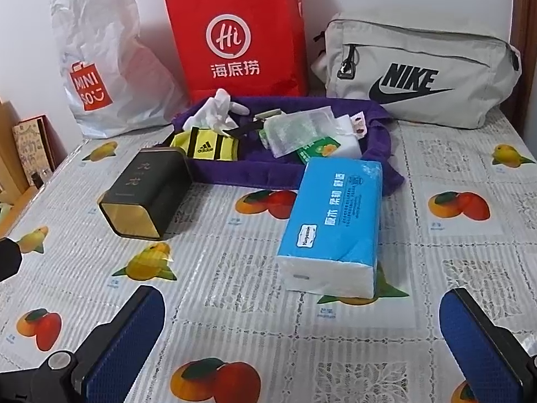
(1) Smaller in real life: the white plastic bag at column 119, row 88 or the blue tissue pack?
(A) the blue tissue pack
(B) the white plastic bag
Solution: (A)
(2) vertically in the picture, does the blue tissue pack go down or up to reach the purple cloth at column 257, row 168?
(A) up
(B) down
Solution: (A)
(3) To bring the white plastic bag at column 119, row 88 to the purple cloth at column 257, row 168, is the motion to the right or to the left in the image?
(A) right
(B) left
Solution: (A)
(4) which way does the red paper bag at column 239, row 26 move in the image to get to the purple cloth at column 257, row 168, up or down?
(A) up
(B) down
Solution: (B)
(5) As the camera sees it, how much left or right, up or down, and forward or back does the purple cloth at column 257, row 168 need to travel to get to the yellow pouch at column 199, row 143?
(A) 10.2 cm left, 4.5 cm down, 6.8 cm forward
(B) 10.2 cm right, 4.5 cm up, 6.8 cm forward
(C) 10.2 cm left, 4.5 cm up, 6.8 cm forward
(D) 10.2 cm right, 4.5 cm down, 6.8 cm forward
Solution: (C)
